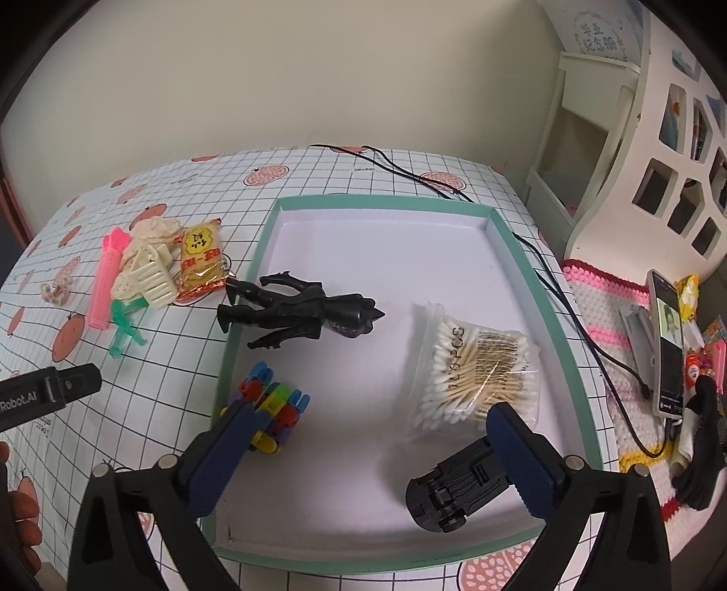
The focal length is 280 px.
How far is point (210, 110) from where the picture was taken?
1.246 feet

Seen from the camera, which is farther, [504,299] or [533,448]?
[504,299]

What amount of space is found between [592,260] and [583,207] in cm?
9.7

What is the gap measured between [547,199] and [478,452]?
1.503ft

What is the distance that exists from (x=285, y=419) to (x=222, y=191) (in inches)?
13.65

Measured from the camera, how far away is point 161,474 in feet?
0.174

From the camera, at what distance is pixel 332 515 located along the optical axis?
127 millimetres

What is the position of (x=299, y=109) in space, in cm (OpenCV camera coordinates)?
(-12.8, -39.4, 40.1)

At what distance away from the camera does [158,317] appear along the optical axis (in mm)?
199

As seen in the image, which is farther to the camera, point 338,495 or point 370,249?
point 370,249

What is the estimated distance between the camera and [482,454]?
11.6 centimetres

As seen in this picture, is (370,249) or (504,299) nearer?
(504,299)

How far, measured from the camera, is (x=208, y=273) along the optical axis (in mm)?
204

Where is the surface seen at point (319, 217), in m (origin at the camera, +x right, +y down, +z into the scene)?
(-0.050, -0.106, 0.272)

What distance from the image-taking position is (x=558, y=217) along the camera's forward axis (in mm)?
350

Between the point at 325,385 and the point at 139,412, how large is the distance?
0.487ft

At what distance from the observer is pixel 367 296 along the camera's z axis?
0.218 m

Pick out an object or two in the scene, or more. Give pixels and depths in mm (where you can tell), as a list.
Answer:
- teal-rimmed tray (545, 291)
- black toy car (459, 490): 108 mm
